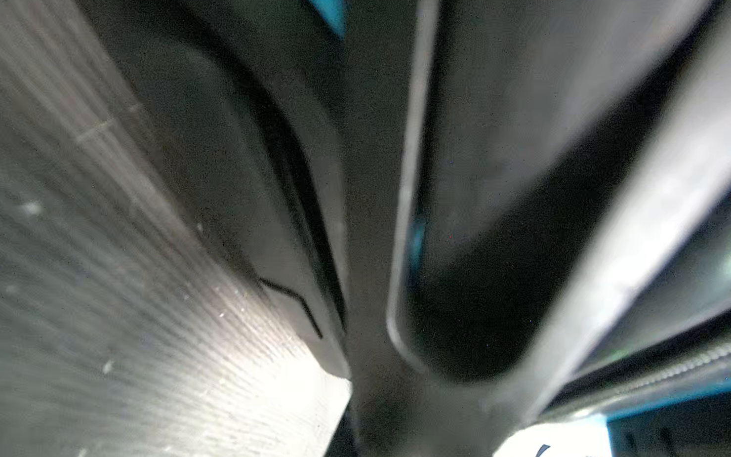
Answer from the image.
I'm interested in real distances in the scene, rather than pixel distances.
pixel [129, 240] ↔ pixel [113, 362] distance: 25 mm
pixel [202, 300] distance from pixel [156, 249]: 24 mm
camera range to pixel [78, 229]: 63 mm
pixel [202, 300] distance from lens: 98 mm
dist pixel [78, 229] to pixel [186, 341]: 44 mm
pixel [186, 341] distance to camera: 96 mm
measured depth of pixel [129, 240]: 72 mm
